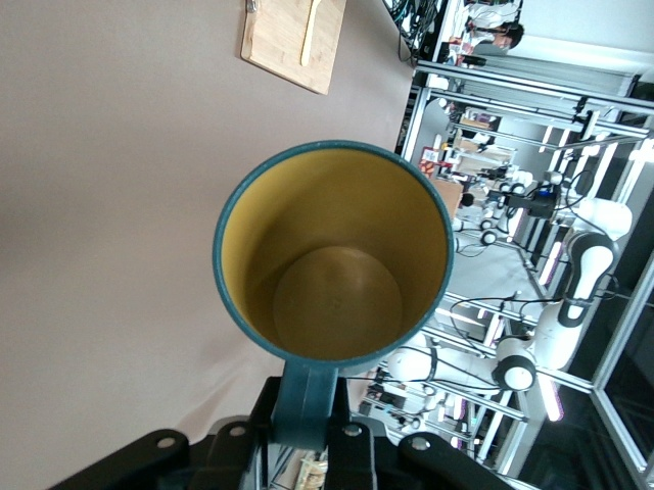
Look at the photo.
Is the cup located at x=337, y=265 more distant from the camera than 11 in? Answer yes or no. no
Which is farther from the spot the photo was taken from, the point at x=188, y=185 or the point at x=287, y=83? the point at x=287, y=83
